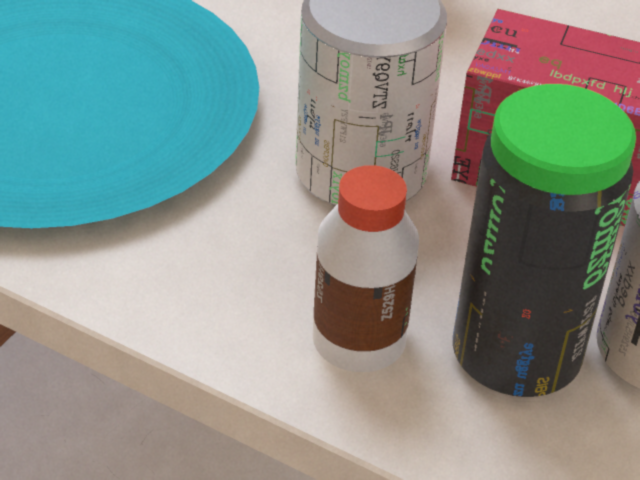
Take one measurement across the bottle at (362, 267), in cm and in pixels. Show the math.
True size ≈ 4.5 cm
Edge pixels: (316, 264), (414, 272)
Size in the image = √((414 − 316)² + (272 − 264)²) = 98 px
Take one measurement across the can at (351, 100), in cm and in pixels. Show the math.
True size ≈ 7.2 cm
Edge pixels: (298, 99), (436, 104)
Size in the image = √((436 − 298)² + (104 − 99)²) = 138 px
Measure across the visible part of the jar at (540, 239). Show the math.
True size ≈ 6.2 cm
Edge pixels: (471, 222), (610, 257)
Size in the image = √((610 − 471)² + (257 − 222)²) = 143 px
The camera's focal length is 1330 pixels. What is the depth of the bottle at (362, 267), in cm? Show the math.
Distance from the camera = focal length × true size / size in the image = 1330 × 4.5 / 98 = 61.1 cm
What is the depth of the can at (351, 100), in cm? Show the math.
Distance from the camera = focal length × true size / size in the image = 1330 × 7.2 / 138 = 69.4 cm
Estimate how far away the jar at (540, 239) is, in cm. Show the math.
Distance from the camera = focal length × true size / size in the image = 1330 × 6.2 / 143 = 57.7 cm
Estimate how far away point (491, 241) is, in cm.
57.4
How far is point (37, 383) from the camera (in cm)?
163.4
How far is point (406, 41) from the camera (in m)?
0.650
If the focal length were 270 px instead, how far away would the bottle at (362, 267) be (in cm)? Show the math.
Distance from the camera = focal length × true size / size in the image = 270 × 4.5 / 98 = 12.4 cm
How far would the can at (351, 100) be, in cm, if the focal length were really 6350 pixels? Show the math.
Distance from the camera = focal length × true size / size in the image = 6350 × 7.2 / 138 = 331.3 cm
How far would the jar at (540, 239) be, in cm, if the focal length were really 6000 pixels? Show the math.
Distance from the camera = focal length × true size / size in the image = 6000 × 6.2 / 143 = 260.1 cm
